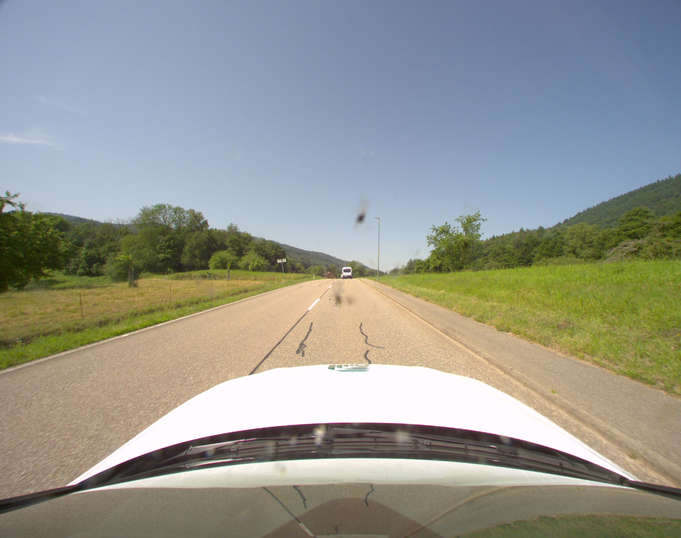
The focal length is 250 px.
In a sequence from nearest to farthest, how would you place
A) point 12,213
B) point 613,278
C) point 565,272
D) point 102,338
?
1. point 102,338
2. point 613,278
3. point 565,272
4. point 12,213

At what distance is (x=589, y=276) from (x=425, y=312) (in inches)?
188

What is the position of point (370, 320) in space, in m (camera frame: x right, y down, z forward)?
(0.74, 1.54, 7.53)

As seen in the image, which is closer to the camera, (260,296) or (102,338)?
(102,338)

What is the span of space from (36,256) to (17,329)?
14279 millimetres

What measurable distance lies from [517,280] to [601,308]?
15.5 ft

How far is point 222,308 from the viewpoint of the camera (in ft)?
33.4

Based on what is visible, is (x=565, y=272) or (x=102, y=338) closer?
(x=102, y=338)

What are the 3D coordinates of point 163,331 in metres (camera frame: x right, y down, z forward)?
(-4.51, 1.58, 6.32)

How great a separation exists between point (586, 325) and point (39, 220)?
30.5 metres

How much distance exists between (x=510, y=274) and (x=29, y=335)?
1675cm

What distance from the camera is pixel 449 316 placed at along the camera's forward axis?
306 inches

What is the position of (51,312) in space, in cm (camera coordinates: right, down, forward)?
(-926, 140, 803)

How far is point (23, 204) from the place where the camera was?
17888 mm

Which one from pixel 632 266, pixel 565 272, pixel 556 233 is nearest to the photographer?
pixel 632 266

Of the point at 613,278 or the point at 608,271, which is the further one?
the point at 608,271

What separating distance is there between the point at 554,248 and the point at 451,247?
5579 cm

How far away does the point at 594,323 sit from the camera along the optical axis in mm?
4813

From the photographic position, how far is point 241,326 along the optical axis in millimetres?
6954

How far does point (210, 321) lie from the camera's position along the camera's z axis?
7669 mm

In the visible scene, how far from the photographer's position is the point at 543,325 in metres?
5.34

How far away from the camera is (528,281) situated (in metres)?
9.07

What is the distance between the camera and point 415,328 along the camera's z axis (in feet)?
21.6
